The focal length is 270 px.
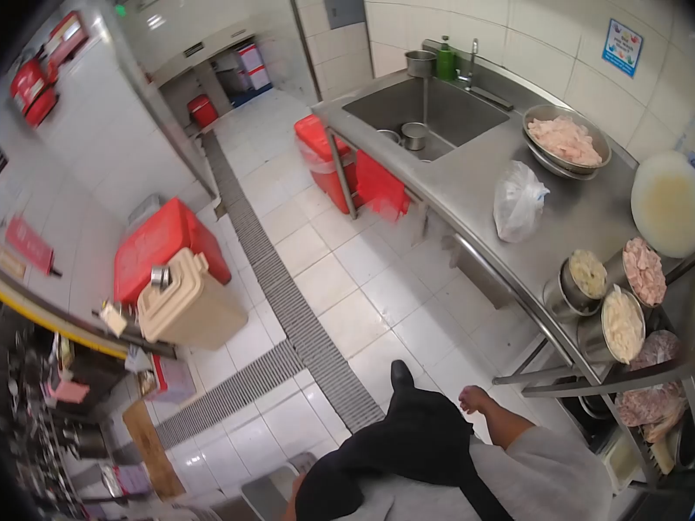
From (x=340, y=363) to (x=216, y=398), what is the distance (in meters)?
0.805

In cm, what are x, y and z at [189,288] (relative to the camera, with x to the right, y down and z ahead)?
(-70.5, 12.0, 103.2)

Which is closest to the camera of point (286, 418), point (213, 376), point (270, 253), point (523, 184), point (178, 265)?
point (523, 184)

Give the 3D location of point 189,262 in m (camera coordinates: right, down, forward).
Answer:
(-0.733, 0.006, 1.081)

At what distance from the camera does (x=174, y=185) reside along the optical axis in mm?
1577

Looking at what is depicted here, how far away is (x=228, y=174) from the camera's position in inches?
83.45

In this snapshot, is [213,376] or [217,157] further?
[217,157]

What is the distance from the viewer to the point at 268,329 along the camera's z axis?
1455 mm

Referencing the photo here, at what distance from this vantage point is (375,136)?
0.845 metres

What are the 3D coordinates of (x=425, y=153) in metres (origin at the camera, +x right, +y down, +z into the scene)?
(0.390, -0.544, 1.238)

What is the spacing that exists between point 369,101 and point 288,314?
1.421 m

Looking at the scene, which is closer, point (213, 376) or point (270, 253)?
point (213, 376)

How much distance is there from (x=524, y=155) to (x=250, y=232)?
1.693 metres

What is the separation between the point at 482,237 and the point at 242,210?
177.2 cm

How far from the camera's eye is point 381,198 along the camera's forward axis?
39.24 inches

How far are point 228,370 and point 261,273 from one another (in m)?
0.642

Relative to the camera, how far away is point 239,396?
129.1cm

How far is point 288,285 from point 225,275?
0.399 metres

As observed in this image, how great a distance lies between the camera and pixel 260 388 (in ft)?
4.315

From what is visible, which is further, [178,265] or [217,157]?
[217,157]

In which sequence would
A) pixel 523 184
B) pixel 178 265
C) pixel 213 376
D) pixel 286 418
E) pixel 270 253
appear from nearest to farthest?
pixel 523 184 < pixel 178 265 < pixel 286 418 < pixel 213 376 < pixel 270 253

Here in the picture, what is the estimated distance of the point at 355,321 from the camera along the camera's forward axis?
4.569 feet

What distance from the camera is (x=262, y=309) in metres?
1.523
